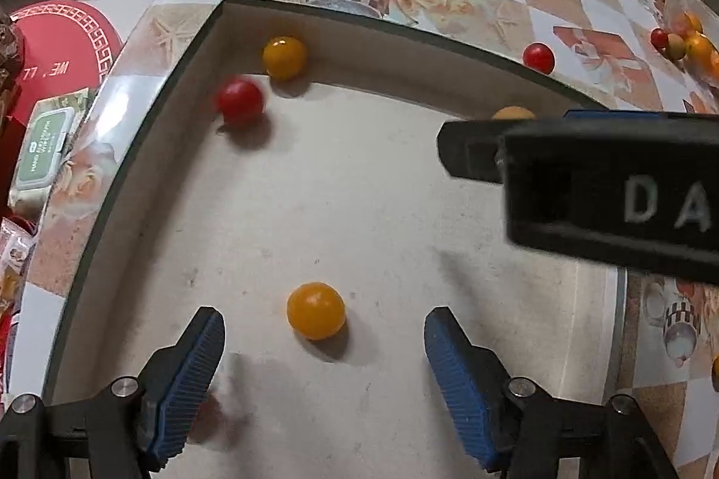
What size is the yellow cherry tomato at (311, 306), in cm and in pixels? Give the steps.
Actual span ≈ 2.1 cm
Endpoints: (295, 290), (336, 331)
Apparent span = √((336 - 295)² + (331 - 290)²) = 58 px
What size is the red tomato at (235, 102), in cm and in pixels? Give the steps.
Actual span ≈ 2.0 cm
Endpoints: (220, 112), (259, 89)
Apparent span = √((259 - 220)² + (112 - 89)²) = 45 px
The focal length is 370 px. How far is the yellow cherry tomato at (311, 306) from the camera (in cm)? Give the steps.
Depth = focal length × actual span / apparent span = 370 × 2.1 / 58 = 13.4 cm
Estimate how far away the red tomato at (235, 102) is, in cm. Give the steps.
Depth = focal length × actual span / apparent span = 370 × 2.0 / 45 = 16.4 cm
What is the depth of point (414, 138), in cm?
17.0
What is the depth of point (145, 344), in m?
0.13
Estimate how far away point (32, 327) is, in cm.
13.8
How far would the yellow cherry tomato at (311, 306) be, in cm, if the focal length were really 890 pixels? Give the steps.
Depth = focal length × actual span / apparent span = 890 × 2.1 / 58 = 32.2 cm
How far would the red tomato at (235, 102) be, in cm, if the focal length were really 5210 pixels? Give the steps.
Depth = focal length × actual span / apparent span = 5210 × 2.0 / 45 = 231.6 cm
